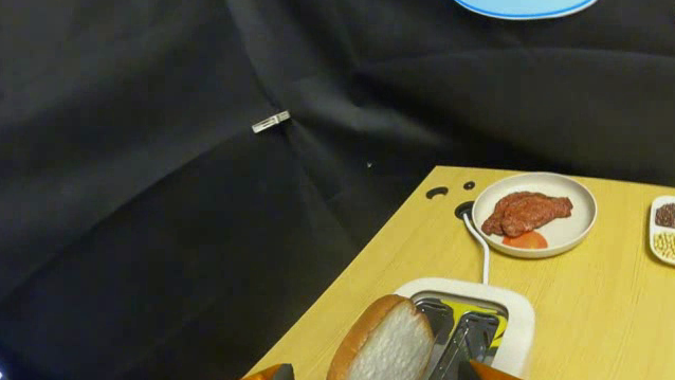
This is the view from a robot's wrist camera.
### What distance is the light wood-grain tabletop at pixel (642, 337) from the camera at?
The light wood-grain tabletop at pixel (642, 337) sits about 23 cm away.

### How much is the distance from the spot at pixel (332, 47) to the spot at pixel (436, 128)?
The distance is about 31 cm.

